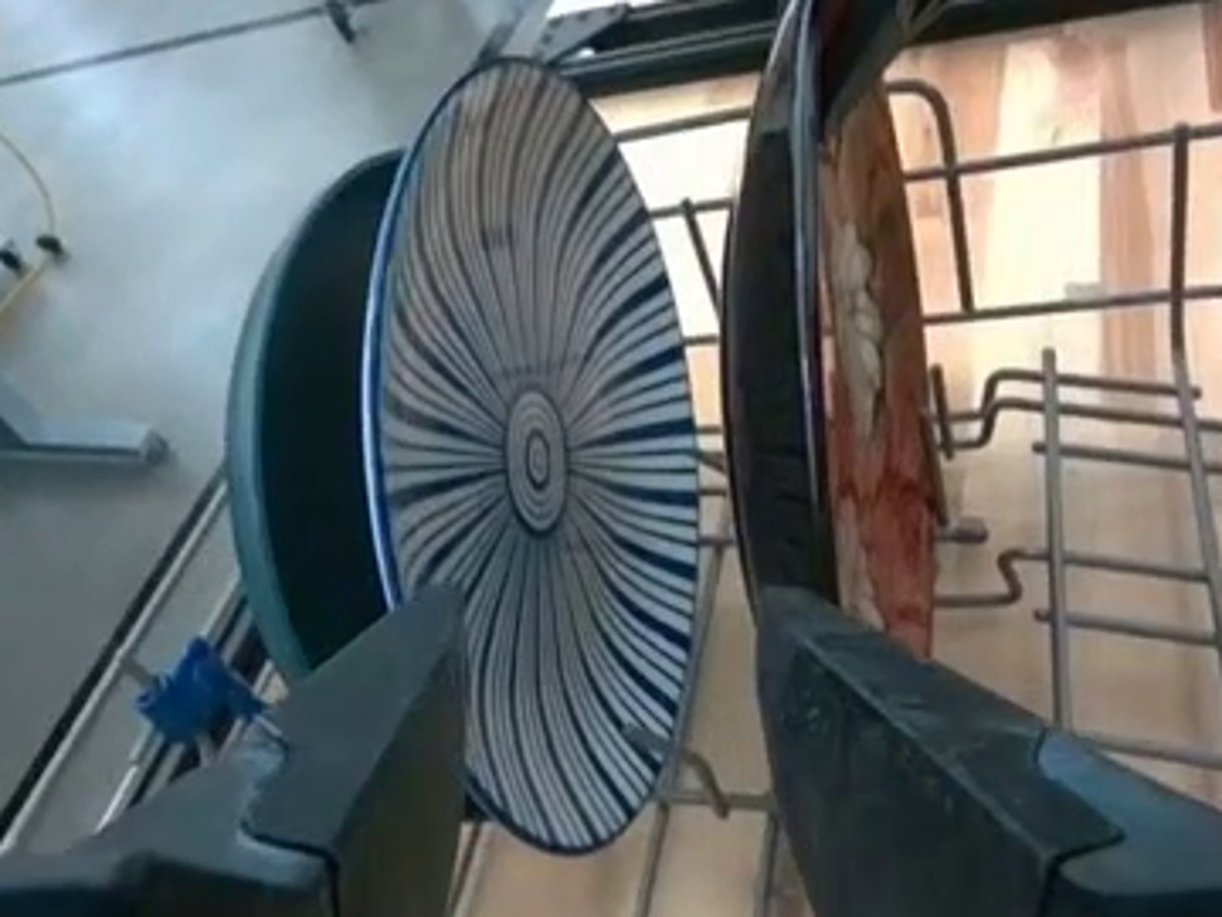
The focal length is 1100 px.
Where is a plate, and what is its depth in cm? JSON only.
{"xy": [524, 354], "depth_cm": 30.9}
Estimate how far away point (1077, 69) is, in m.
0.533
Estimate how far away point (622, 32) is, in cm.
70.7
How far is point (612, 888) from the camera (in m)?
0.348
